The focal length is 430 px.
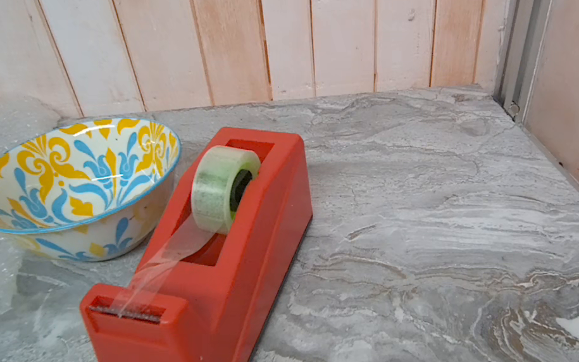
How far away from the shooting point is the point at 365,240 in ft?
0.960

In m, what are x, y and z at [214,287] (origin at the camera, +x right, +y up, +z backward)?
(-0.034, -0.047, -0.208)

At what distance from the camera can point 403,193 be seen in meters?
0.329

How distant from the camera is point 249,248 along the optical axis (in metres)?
0.224

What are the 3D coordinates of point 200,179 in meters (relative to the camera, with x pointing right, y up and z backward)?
(-0.045, 0.000, -0.238)

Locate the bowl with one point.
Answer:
[73, 184]

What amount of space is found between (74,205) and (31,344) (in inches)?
4.11

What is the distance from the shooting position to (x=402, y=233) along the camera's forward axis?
0.294 meters

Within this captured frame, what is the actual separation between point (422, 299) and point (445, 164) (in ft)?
0.481

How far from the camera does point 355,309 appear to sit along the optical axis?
0.812 feet

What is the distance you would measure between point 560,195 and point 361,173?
6.37 inches

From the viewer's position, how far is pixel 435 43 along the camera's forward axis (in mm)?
450

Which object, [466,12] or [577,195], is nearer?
[577,195]

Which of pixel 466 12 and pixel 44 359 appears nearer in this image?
pixel 44 359

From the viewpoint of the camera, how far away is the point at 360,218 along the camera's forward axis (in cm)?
31.3

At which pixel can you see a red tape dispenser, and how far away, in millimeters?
(205,300), 205 millimeters

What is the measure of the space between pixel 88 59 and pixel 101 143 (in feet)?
0.555

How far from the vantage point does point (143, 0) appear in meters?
0.451
